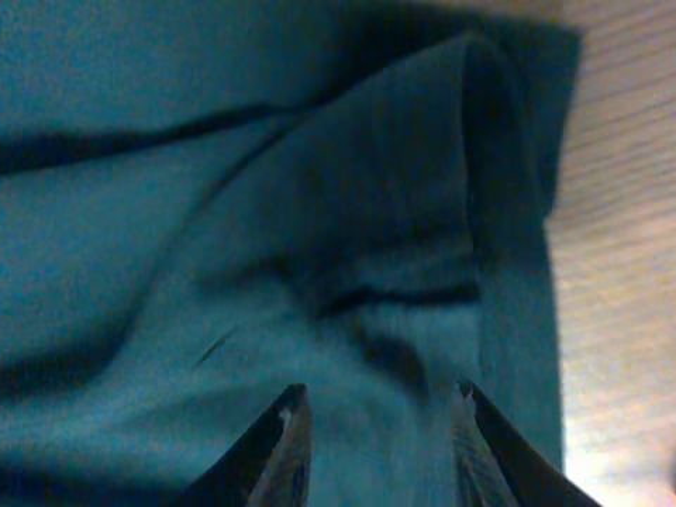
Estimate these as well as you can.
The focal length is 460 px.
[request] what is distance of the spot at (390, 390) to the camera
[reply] 5.9 in
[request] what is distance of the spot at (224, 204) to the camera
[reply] 5.6 in
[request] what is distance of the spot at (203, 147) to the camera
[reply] 5.4 in
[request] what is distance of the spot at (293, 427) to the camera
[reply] 3.0 in
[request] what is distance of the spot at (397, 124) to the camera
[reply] 5.0 in
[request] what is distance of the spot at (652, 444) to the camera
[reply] 5.8 in
